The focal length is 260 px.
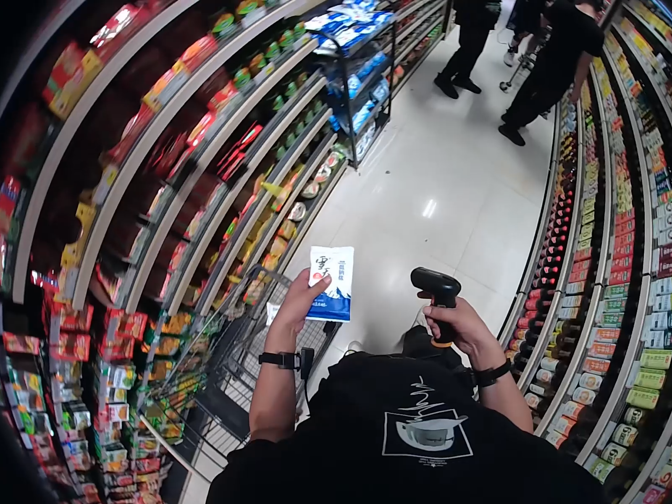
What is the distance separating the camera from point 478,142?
1.76 meters

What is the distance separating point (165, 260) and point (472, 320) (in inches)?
36.80

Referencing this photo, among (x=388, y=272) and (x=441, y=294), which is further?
(x=388, y=272)

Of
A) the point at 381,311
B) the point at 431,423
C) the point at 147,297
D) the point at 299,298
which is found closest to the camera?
the point at 431,423

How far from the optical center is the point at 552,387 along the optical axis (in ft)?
2.34

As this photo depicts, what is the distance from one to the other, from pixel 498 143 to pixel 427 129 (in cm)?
64.4

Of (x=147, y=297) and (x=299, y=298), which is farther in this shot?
(x=147, y=297)

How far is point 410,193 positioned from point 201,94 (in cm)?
157.9

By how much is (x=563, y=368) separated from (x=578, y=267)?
0.58m

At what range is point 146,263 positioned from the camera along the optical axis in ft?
2.11

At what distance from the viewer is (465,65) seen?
5.561 feet

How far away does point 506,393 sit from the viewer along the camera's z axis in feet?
1.15

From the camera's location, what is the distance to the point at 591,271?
0.81m

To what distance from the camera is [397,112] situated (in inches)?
73.97

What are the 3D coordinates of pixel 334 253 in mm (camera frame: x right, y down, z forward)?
(-3, 3, 598)

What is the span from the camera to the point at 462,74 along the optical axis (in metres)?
1.81

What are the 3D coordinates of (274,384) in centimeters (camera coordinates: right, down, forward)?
(-12.9, 26.3, 45.9)

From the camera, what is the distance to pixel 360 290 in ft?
5.47

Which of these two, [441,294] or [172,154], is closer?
[441,294]

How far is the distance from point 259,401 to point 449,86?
2595 mm

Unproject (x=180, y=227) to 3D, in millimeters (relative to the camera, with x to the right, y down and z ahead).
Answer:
(-542, -84, 774)

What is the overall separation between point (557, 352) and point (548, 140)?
7.076ft

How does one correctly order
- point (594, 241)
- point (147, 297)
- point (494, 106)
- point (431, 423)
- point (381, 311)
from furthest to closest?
point (494, 106) > point (381, 311) > point (594, 241) > point (147, 297) > point (431, 423)
